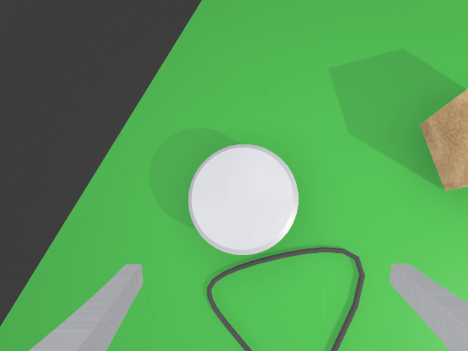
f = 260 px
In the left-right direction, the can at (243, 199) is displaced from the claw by 5 millimeters left.
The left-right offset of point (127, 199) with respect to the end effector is 115 millimeters left.
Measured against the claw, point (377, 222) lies right.
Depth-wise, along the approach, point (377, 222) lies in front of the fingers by 111 millimeters.
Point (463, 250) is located 189 millimeters from the end effector's fingertips.
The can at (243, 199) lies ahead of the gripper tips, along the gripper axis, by 101 millimeters.
